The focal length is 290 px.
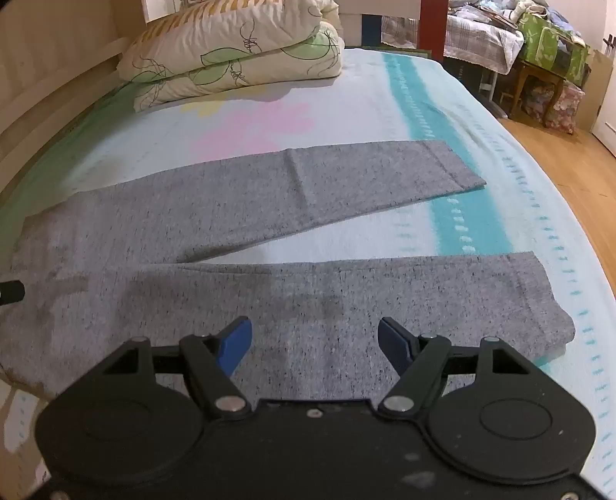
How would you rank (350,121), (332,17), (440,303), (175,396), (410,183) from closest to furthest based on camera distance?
1. (175,396)
2. (440,303)
3. (410,183)
4. (350,121)
5. (332,17)

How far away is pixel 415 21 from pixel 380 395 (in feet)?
4.46

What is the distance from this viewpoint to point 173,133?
1.478 feet

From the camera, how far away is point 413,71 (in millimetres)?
668

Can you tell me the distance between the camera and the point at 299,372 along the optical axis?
19.4 cm

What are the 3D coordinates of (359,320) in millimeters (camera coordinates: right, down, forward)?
(34, 50, 217)

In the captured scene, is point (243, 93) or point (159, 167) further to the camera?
point (243, 93)

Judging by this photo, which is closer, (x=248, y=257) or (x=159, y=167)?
(x=248, y=257)

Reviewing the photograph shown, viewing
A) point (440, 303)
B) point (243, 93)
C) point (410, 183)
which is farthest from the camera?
point (243, 93)

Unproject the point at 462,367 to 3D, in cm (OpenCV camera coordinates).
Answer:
(4.7, 3.6, 7.8)

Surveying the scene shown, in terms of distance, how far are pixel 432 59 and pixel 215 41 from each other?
878 mm

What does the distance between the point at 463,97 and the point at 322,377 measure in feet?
2.25

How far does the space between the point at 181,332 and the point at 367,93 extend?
557mm

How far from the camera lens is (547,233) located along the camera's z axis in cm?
27.3

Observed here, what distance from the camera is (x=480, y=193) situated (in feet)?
1.03

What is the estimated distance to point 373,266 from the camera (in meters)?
0.25

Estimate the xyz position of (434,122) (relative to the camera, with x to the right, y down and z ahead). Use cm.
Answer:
(21.1, -23.7, 43.8)

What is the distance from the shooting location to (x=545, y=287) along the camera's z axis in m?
0.22

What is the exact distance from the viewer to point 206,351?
77 mm

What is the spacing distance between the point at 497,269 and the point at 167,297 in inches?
12.36

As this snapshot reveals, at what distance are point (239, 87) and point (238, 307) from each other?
25.89 inches

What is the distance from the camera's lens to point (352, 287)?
23.6 centimetres

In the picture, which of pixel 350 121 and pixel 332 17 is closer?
pixel 350 121
